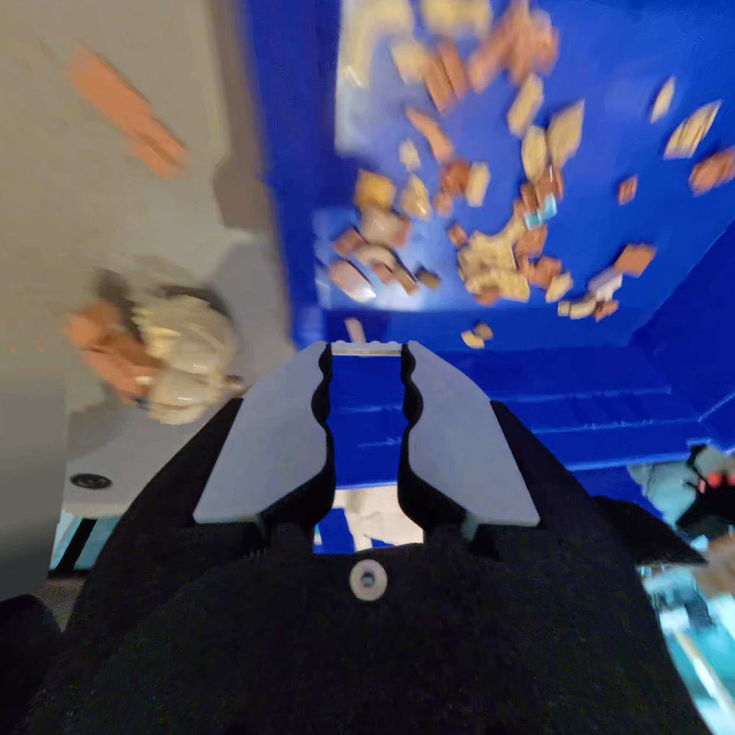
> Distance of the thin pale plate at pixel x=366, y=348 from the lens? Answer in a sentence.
It's about 0.138 m away.
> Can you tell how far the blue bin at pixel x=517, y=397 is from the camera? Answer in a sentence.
The blue bin at pixel x=517, y=397 sits about 0.225 m away.
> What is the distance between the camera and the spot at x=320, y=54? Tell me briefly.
0.123 m, roughly.
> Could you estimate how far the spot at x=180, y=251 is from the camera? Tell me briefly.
Estimated at 0.175 m.
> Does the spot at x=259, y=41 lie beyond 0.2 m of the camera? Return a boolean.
false
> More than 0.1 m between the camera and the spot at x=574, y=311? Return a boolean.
true
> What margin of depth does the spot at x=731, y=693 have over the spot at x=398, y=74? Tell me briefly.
Around 3.586 m, I think.
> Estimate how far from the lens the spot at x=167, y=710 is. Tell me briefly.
Around 0.038 m.
